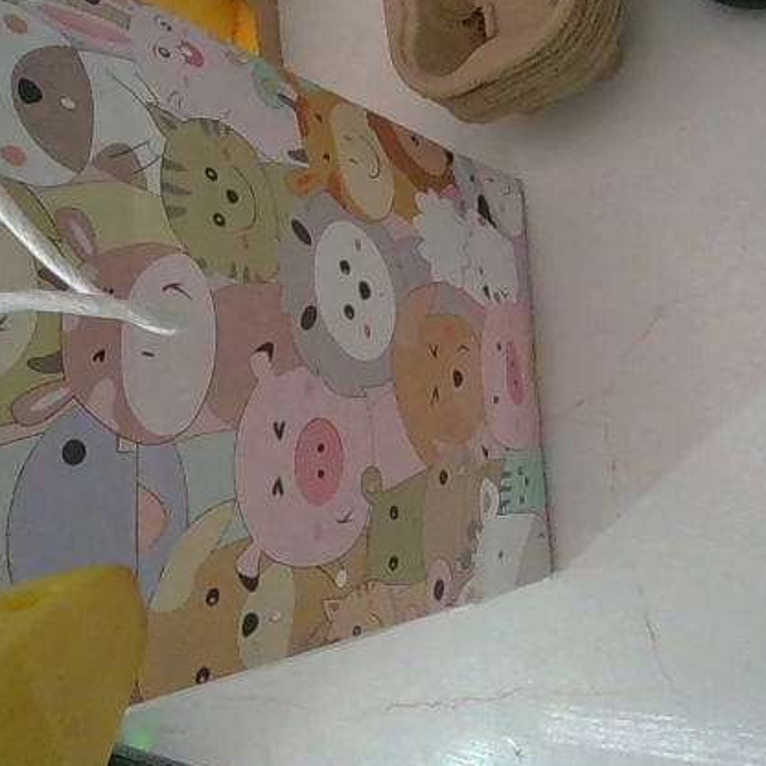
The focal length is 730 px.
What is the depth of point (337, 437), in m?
0.23
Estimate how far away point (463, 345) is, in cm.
30.1
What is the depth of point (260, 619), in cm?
20.7
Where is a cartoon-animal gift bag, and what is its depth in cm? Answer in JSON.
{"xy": [216, 330], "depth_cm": 18.8}
